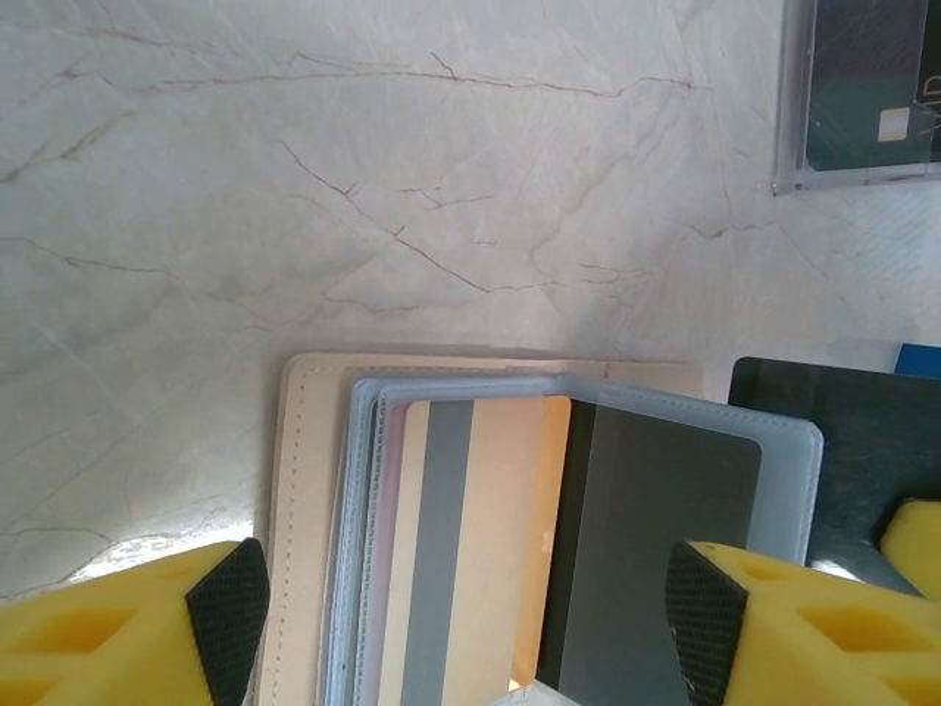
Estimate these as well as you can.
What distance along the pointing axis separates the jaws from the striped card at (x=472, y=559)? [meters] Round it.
Approximately 0.04 meters
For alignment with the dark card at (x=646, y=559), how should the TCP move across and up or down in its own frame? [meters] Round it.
0.05 meters right / 0.04 meters down
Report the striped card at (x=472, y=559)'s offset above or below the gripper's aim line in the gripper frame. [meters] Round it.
0.04 meters down
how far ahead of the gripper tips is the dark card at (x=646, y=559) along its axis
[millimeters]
Approximately 43 millimeters
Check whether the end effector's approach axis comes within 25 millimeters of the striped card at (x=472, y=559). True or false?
False
